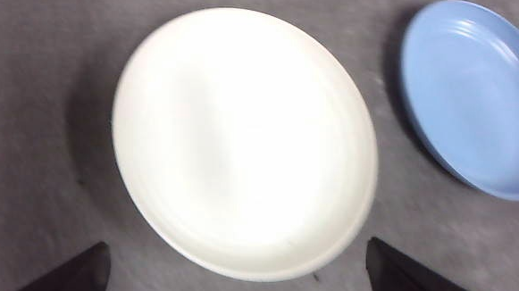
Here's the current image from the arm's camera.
(1) Which way is the blue plate seen at (465, 91) from the gripper, left or right?
Solution: Right.
(2) Does the TCP fall short of the white plate seen at (242, 140) after 9.9 cm along its heading? Reply YES or NO.
Solution: YES.
(3) Along the gripper's forward direction, how far do the fingertips have left to the blue plate seen at (465, 91)?
Solution: 30.0 cm.
